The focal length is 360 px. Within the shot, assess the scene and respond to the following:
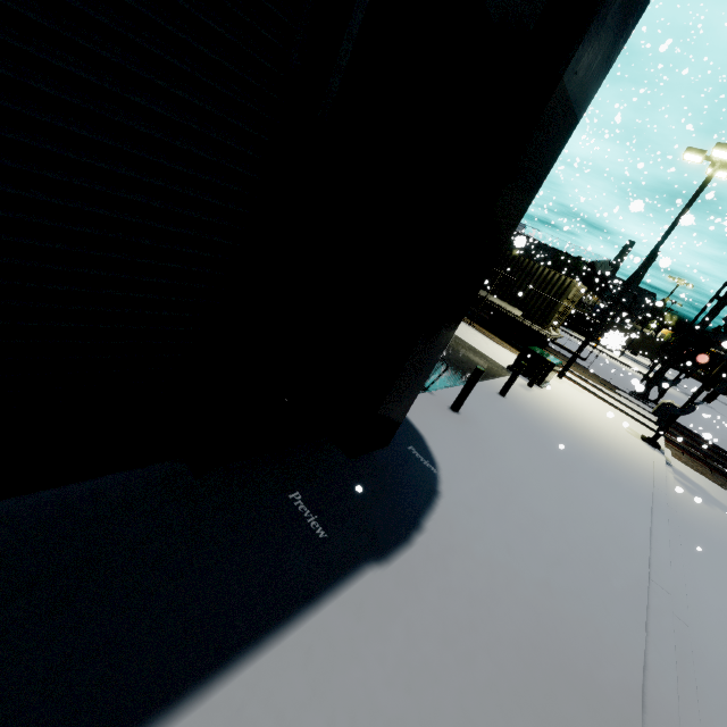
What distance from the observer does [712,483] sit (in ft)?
45.0

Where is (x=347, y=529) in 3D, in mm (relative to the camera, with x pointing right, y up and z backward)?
(-187, -1890, -4129)

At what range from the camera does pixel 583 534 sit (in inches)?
244

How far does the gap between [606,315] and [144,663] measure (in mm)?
18378

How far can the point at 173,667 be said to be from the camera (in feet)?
8.18

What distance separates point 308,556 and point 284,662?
938 mm

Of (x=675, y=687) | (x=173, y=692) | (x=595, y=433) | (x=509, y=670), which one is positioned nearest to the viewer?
(x=173, y=692)

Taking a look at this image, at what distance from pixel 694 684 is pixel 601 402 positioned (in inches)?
534

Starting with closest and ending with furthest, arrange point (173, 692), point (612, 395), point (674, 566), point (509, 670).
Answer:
1. point (173, 692)
2. point (509, 670)
3. point (674, 566)
4. point (612, 395)

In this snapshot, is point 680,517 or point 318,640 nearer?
point 318,640

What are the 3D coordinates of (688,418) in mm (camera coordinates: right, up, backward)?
(23264, -3938, -25984)

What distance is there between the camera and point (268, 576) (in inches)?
130

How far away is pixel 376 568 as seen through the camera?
12.6 ft

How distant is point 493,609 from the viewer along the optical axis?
4.04 metres

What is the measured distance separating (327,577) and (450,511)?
2297mm

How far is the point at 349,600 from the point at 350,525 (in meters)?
0.86

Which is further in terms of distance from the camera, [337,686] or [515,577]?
[515,577]

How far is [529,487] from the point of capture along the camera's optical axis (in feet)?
22.3

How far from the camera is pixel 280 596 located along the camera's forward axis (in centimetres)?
318

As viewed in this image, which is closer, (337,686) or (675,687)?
(337,686)

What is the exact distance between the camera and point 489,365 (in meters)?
13.6

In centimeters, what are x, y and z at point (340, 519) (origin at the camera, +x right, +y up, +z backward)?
(-27, -181, -421)

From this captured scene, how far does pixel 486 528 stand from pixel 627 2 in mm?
6078
